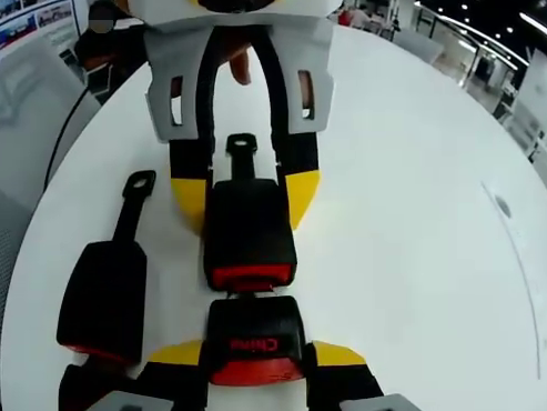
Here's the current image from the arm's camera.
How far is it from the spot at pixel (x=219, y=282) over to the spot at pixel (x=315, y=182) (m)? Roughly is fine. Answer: ~0.08 meters
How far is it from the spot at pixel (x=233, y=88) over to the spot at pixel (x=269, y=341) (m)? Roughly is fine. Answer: ~0.34 meters
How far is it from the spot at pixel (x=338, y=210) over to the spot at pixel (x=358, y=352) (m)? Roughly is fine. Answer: ~0.11 meters
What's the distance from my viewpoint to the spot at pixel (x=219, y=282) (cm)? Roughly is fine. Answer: ~13 centimeters
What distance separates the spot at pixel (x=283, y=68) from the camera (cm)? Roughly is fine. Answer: ~11 centimeters
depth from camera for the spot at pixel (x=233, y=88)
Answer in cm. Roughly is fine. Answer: ~32 centimeters
